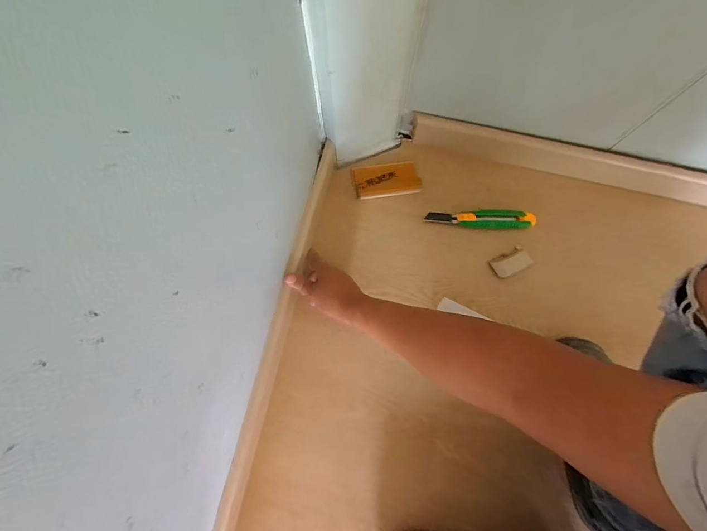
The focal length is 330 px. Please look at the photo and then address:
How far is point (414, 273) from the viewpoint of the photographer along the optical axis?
61.6cm

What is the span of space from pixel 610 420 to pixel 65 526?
357 mm

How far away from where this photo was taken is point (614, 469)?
21.6 centimetres

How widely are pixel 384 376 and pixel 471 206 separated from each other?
0.36m

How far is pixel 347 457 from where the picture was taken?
1.794ft

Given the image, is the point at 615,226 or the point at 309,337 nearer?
the point at 309,337

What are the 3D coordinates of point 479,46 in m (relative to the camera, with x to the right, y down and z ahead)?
(0.252, -0.437, 0.666)

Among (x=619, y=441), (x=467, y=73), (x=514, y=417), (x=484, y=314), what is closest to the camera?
(x=619, y=441)

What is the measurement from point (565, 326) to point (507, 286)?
12.5 centimetres

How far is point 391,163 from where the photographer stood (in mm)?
655

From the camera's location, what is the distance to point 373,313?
1.476ft

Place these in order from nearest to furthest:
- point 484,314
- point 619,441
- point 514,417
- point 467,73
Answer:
point 619,441
point 514,417
point 484,314
point 467,73

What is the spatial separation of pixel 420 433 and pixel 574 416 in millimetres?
354

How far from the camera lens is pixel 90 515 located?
0.22 m

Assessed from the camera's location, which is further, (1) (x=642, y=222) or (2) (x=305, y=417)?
(1) (x=642, y=222)

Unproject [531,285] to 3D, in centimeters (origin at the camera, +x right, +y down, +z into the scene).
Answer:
(32.7, 3.6, 61.2)

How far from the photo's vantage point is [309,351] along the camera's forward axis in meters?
0.57

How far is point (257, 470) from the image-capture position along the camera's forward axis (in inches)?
20.88

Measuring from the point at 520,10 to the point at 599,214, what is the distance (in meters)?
0.41

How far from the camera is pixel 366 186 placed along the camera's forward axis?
646mm

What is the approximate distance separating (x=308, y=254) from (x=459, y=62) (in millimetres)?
513

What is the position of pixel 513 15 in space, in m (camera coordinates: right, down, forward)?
(0.299, -0.468, 0.625)
